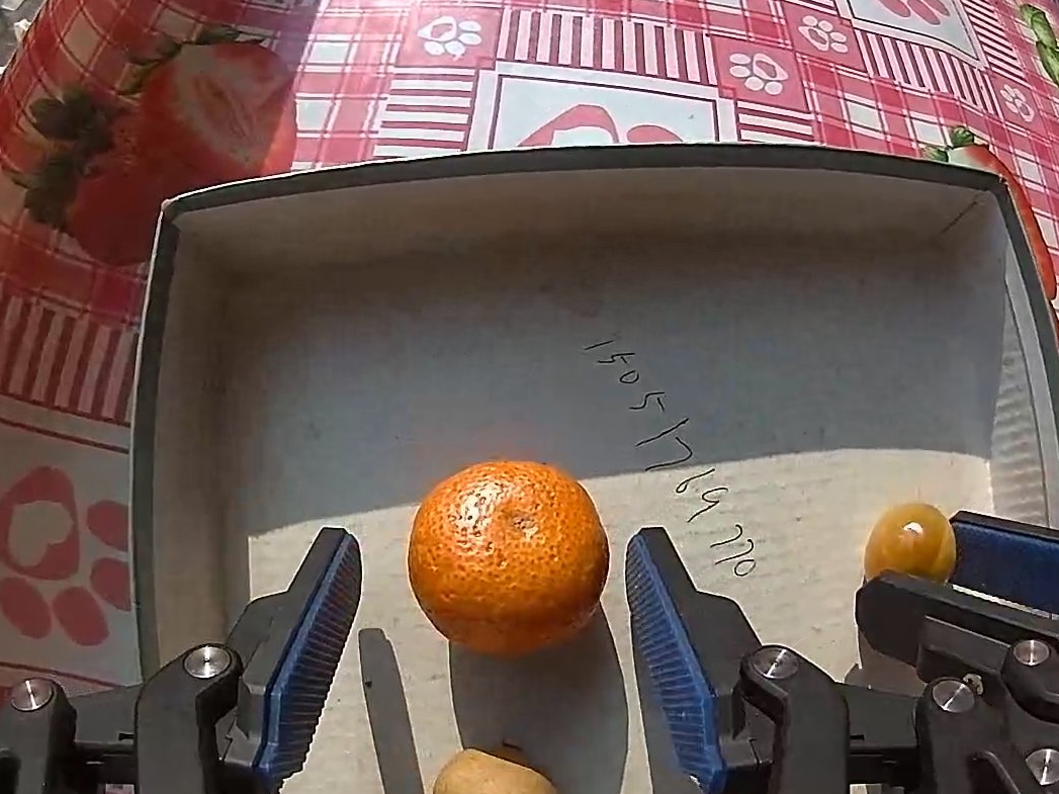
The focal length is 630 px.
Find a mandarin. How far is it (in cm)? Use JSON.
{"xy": [506, 545], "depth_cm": 10.1}
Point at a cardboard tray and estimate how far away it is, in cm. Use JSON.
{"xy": [759, 349], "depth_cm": 13.9}
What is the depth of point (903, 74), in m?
0.169
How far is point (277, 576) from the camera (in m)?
0.131
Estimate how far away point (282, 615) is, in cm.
8.8
